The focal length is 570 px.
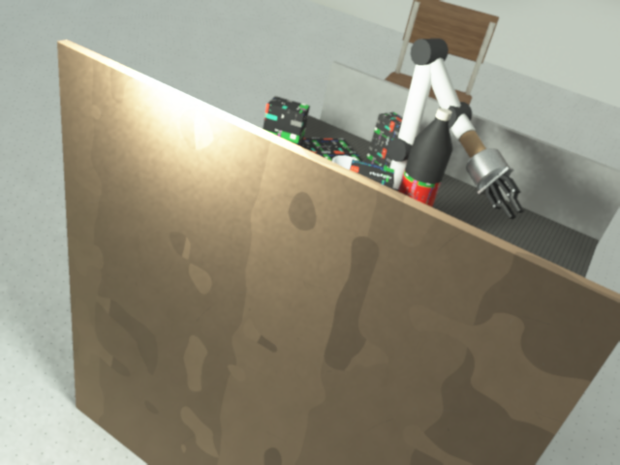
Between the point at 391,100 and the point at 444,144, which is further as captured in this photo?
the point at 391,100

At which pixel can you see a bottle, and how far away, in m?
(428,160), 1.242 m

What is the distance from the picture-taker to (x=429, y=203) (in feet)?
4.299

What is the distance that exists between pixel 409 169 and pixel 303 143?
1.490ft

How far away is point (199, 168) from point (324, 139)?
32.62 inches

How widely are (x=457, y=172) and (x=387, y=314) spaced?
3.534 feet

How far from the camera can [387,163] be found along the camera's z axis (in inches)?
61.27

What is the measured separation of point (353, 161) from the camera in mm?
1287

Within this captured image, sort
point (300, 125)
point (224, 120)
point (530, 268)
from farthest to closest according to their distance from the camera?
point (300, 125) > point (224, 120) > point (530, 268)

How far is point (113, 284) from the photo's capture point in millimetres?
1184

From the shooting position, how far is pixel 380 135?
5.103 feet

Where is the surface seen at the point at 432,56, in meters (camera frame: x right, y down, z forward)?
(0.278, -0.399, 1.294)

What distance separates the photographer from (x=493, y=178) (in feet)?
4.222

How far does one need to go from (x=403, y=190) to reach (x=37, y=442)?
3.565 feet

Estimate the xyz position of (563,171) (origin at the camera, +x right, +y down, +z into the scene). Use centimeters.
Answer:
(72.3, -17.3, 162.9)

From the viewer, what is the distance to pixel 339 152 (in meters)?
1.647

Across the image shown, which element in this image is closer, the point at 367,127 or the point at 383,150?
the point at 383,150

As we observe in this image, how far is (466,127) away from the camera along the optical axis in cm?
134.9
